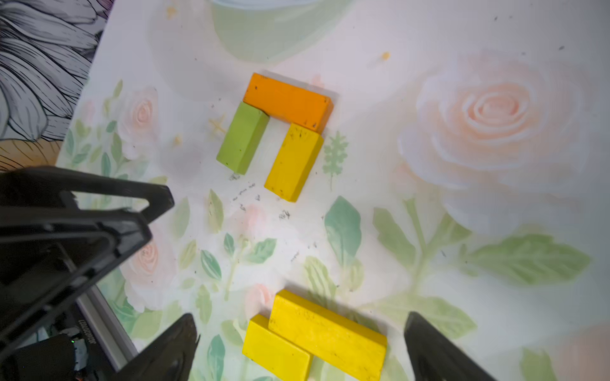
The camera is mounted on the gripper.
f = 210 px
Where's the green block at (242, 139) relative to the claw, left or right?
left

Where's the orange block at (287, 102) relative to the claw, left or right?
left

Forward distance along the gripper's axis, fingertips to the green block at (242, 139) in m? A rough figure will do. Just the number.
0.15

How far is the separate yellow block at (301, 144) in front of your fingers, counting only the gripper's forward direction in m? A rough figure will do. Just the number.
0.12

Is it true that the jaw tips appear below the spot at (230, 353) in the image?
no

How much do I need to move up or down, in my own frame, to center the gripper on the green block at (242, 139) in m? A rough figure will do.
up: 0.04

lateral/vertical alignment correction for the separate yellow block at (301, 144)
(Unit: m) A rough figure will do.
right: 0.00; up: 0.04

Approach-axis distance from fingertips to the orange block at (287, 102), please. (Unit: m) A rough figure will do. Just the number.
0.15

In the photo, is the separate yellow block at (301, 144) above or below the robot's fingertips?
above

